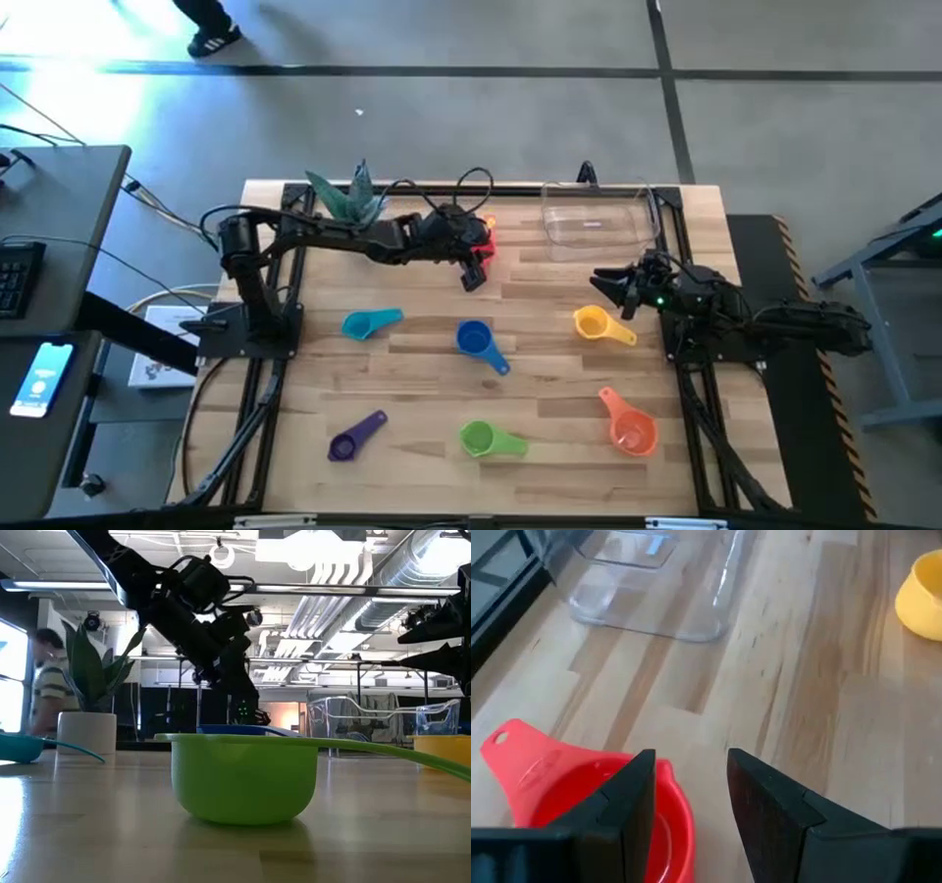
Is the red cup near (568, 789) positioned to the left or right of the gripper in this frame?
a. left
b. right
a
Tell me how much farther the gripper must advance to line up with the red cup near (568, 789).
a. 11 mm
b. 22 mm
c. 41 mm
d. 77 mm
c
